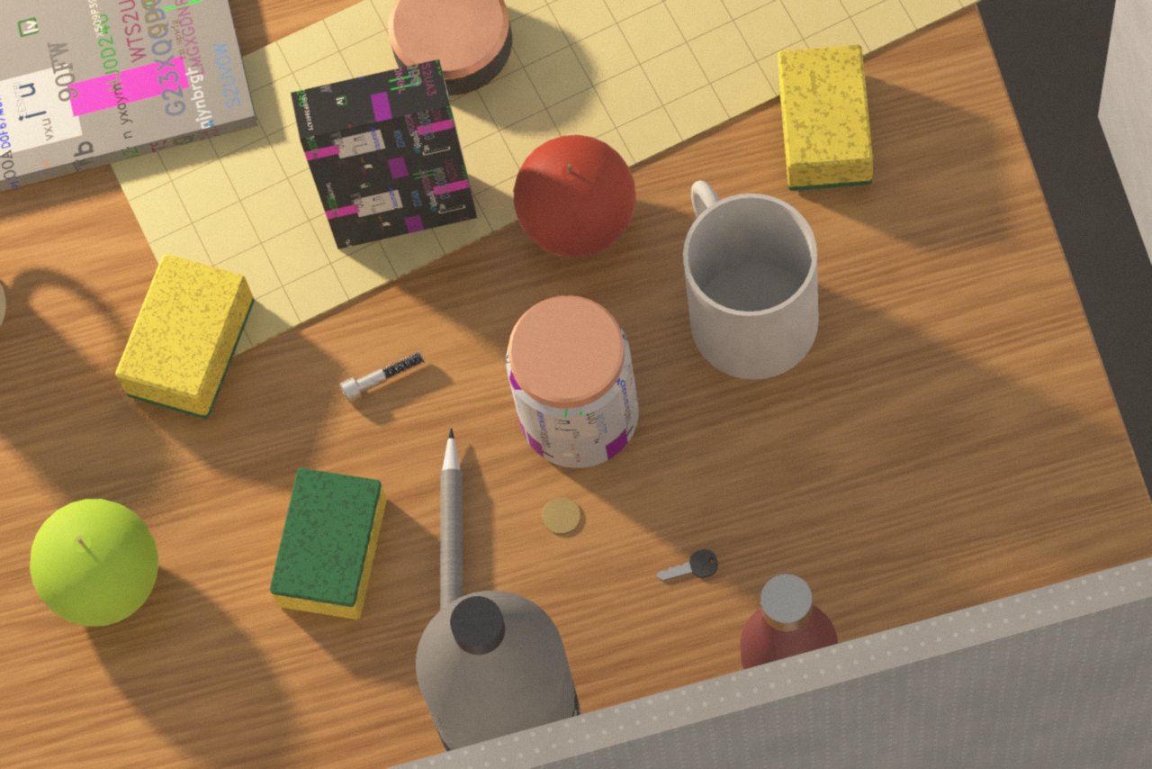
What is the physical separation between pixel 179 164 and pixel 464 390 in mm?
269

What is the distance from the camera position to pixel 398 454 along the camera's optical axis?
7.456 feet

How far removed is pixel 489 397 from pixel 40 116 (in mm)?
384

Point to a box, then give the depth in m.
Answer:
[384, 154], 2.211 m

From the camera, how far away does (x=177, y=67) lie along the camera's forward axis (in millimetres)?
2375

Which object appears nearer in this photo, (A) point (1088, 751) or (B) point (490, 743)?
(B) point (490, 743)

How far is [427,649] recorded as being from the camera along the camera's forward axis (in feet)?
6.424

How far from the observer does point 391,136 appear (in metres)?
2.189

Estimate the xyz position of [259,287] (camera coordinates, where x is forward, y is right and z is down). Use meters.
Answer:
(2.323, -0.219, -0.067)

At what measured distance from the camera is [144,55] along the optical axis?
2380mm

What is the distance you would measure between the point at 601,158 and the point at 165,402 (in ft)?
1.113

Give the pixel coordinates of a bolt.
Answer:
[378,377]

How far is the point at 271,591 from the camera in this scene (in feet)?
7.245

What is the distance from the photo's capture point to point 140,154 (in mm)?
2365

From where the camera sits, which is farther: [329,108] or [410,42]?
[410,42]

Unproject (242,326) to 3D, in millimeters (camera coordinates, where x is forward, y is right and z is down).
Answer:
(2307, -229, -40)

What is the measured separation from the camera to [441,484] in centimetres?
225.0

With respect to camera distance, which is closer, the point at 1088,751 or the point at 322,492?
the point at 1088,751

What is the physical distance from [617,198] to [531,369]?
163 mm
